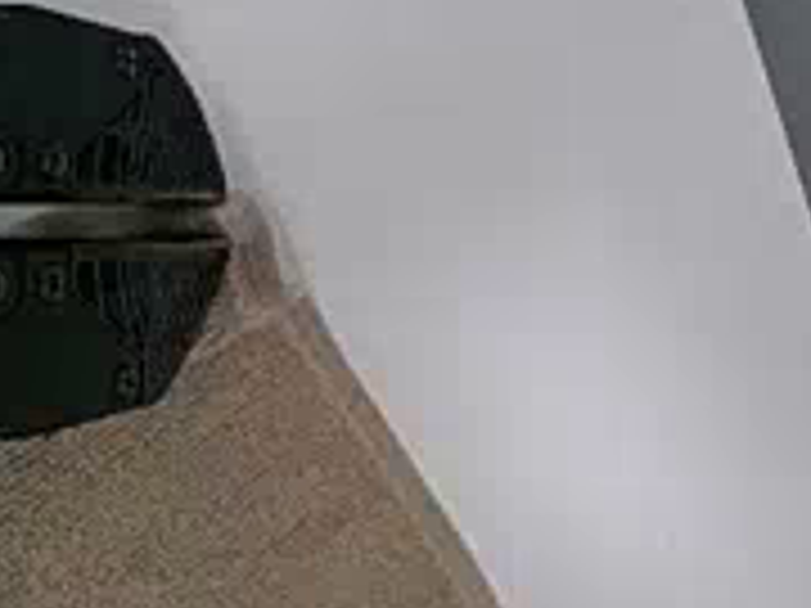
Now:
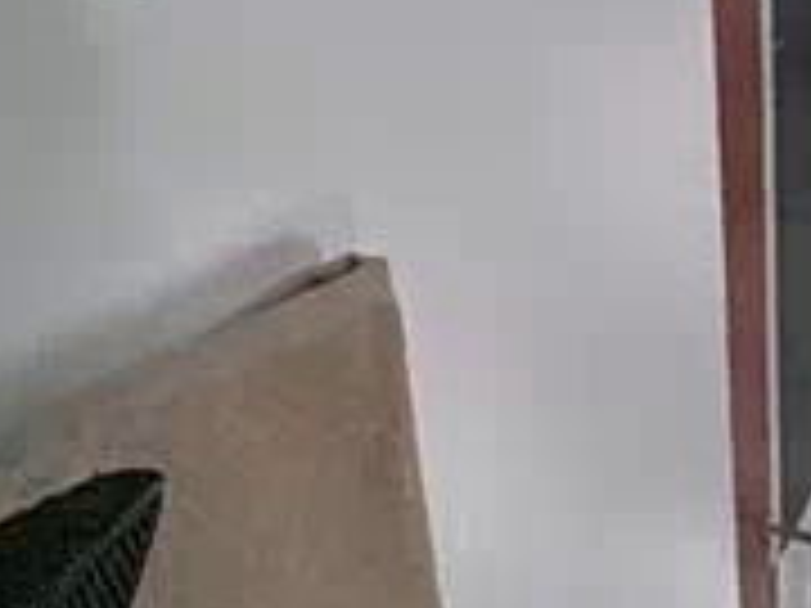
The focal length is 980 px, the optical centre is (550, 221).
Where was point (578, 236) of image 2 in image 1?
[469, 384]
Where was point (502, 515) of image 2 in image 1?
out of view
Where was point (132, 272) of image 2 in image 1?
out of view
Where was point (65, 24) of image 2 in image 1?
out of view
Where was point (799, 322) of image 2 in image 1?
out of view
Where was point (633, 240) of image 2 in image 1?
[618, 353]
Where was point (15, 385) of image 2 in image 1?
out of view
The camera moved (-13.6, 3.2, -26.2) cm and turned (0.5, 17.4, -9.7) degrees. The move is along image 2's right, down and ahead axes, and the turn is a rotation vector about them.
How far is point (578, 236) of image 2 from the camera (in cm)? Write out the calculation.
In image 1: (469, 384)
Lens distortion: small
Corrected for the turn = (469, 384) rotated by (-0.5, -17.4, 9.7) degrees = (122, 362)
Parallax in x = 122 - 578 = -456 px
Pixels from centre = 122 - 550 = -428 px
Depth = (focal length * move right - pixels from centre * move ahead) / parallax = (980 * (-13.6) - (-428) * (-26.2)) / (-456) = (-13328 - 11213.6) / (-456) = -24541.6 / (-456) = 53.8 cm
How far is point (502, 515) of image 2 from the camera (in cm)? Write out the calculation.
In image 1: out of view, so can't triangulate
Depth by eye ≈ 50.8 cm
